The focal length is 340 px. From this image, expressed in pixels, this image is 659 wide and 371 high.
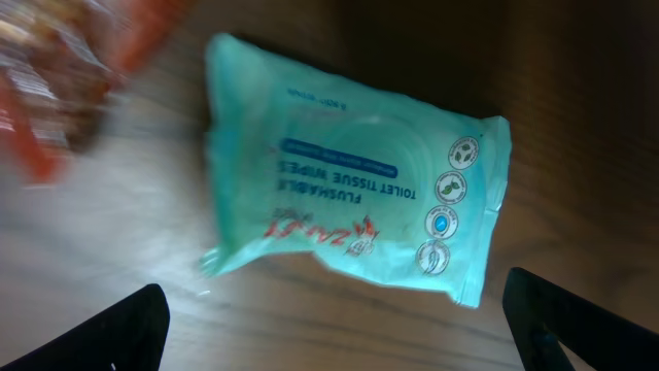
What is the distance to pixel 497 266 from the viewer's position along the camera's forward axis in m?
0.189

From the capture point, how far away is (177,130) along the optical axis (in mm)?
132

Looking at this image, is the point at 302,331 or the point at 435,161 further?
the point at 302,331

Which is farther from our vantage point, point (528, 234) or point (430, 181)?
point (528, 234)

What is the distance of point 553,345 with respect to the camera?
8.1 cm

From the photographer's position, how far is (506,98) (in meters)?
0.161

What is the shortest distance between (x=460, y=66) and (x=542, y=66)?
45 mm

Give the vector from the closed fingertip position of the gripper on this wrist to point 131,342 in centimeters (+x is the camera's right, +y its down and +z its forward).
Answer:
(-4.7, 0.3, -1.5)

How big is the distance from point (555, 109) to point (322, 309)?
0.514ft

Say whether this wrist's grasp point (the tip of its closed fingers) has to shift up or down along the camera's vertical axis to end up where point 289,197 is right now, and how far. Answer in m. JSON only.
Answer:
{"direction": "up", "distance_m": 0.030}

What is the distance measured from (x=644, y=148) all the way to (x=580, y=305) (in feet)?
0.592

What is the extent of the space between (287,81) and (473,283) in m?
0.118

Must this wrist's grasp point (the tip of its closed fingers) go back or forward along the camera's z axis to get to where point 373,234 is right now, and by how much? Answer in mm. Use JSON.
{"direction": "forward", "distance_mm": 33}

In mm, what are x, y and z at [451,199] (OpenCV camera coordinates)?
(52, 6, 139)

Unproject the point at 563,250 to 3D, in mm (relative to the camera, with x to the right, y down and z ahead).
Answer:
(141, 40, 197)

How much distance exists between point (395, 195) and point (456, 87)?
64mm

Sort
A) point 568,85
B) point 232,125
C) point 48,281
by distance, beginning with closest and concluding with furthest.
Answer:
point 232,125, point 48,281, point 568,85

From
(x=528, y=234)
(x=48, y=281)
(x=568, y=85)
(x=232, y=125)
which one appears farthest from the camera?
(x=528, y=234)

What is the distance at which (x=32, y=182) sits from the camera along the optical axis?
12.6cm

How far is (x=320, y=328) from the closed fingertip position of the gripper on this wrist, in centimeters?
8.8

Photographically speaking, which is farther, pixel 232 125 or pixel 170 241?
pixel 170 241

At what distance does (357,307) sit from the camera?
0.575ft

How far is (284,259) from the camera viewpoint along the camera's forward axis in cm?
15.8

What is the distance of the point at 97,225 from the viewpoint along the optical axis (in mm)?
135

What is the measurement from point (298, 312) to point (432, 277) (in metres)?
0.069

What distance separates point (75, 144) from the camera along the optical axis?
125mm

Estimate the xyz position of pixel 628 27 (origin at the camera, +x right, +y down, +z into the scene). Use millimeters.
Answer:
(150, -78, 165)
